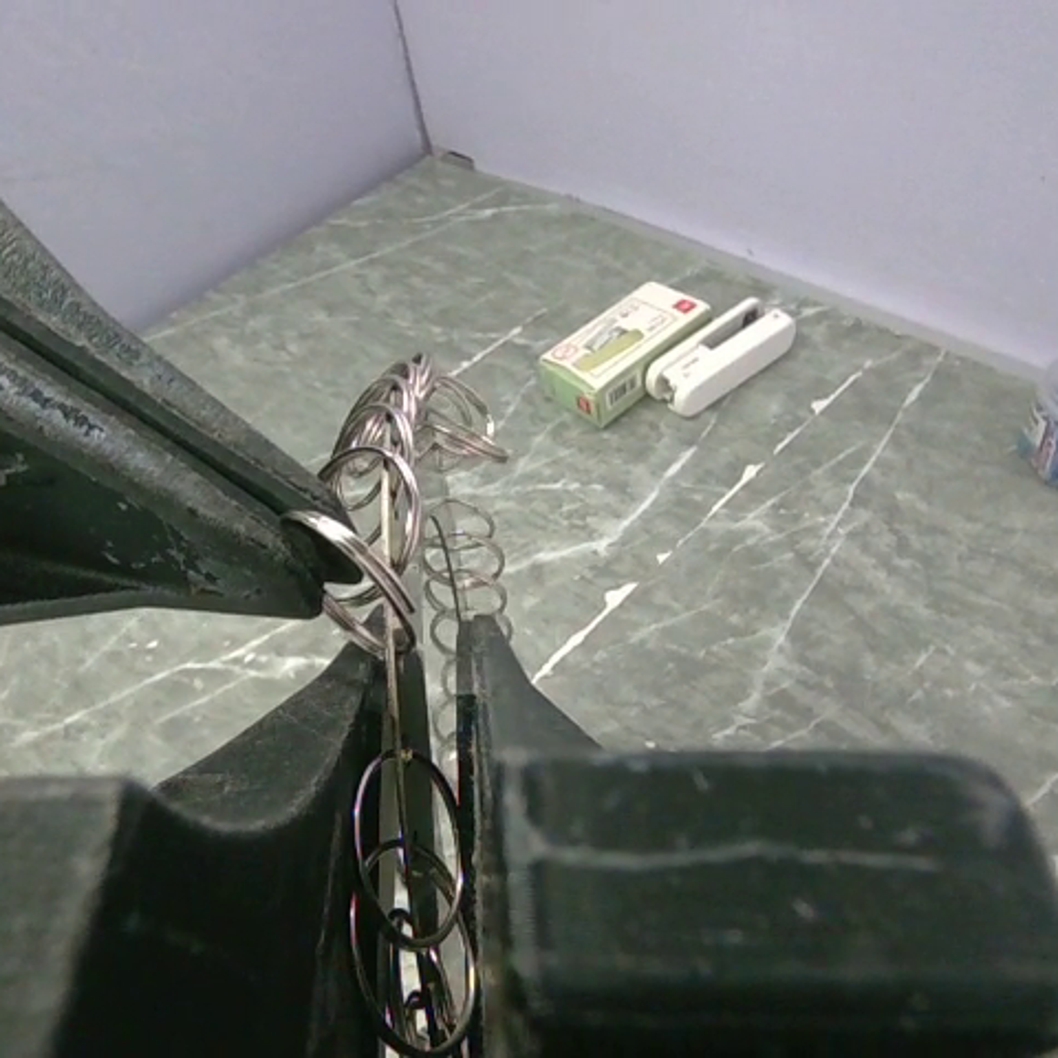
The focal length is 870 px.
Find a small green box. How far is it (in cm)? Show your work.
Pixel: (591, 373)
Endpoints: (559, 402), (693, 298)
Size in pixels = √((693 − 559)² + (402 − 298)²) = 170 px
Real size ≈ 11.7 cm
Depth = focal length × real size / size in pixels = 870 × 11.7 / 170 = 59.9 cm
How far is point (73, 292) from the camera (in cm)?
10.6
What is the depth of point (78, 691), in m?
0.51
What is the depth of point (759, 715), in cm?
42.6
